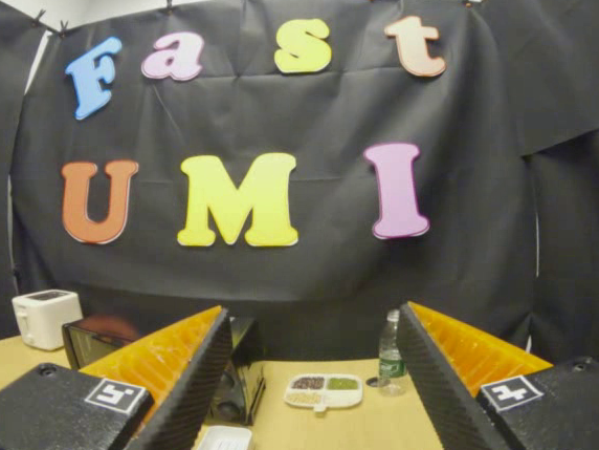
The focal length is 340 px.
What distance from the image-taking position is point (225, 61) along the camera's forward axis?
3.238 feet

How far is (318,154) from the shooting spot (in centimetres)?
100.6

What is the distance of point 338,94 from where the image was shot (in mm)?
1008

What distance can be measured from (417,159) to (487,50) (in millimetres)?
566

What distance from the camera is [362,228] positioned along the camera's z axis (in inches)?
38.39

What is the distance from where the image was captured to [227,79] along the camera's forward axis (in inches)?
38.91

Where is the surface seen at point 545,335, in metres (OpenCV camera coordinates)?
(0.756, 0.431, 0.797)

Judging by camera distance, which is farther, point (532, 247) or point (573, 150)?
point (532, 247)

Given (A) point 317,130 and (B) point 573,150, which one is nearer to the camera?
(B) point 573,150

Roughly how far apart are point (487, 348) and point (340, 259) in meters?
0.87

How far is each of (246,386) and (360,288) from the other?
1.783 feet

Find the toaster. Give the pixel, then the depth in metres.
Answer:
(45, 317), 0.651 metres

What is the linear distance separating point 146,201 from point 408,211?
0.81 metres

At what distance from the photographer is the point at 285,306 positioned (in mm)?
951

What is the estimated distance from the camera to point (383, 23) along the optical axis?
0.99 m

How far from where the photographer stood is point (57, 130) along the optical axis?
950 millimetres

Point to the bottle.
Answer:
[389, 351]

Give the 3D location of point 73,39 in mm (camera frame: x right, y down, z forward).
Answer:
(-949, -809, 936)

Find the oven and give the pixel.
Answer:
(95, 345)

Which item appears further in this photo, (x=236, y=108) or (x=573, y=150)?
(x=236, y=108)
